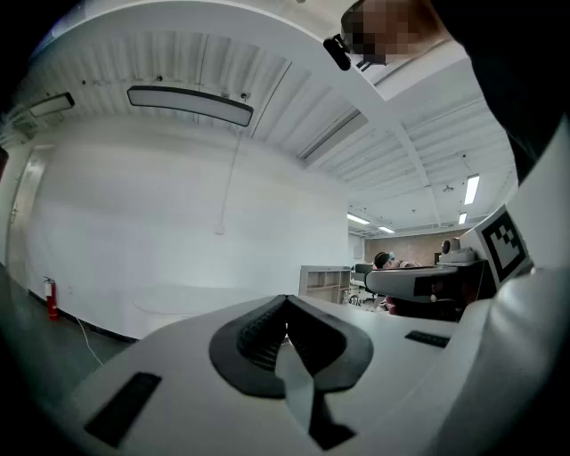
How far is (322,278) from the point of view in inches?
63.03

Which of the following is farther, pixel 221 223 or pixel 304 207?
pixel 304 207

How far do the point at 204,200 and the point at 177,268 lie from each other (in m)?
0.64

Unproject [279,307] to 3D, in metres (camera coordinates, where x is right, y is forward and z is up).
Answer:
(-0.005, 0.091, -0.059)

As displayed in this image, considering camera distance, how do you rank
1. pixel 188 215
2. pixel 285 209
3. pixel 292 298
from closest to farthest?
1. pixel 292 298
2. pixel 188 215
3. pixel 285 209

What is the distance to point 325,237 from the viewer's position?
1758 millimetres

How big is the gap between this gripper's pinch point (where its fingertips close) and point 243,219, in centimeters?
124.0

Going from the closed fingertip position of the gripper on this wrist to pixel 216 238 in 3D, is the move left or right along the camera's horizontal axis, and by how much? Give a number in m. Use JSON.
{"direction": "left", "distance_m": 0.628}

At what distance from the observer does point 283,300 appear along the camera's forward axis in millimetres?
97

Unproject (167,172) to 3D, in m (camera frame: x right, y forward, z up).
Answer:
(-1.079, 0.948, 0.514)

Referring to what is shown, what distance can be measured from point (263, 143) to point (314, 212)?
106.3 centimetres

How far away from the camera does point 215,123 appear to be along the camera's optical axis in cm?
112.5

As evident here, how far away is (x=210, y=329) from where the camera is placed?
0.187 feet

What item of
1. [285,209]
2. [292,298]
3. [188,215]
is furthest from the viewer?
[285,209]

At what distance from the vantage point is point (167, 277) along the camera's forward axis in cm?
88.8

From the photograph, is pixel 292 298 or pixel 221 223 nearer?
pixel 292 298

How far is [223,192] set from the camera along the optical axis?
1192mm

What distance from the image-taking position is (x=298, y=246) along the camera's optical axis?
1.55m

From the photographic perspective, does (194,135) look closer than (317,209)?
Yes

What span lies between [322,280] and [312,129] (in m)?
1.74

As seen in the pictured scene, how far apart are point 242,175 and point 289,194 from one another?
56.1 cm

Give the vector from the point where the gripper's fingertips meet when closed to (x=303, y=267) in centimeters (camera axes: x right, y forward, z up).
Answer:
(20.0, 142.3, -41.0)

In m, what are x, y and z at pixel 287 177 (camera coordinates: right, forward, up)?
(0.020, 1.555, 0.609)

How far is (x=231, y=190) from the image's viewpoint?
1.23 meters

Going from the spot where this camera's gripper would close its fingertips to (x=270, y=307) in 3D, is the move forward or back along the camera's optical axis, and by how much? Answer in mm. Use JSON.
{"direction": "back", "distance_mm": 26}

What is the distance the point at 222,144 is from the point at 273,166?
2.021ft

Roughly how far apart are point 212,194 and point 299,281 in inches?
52.04
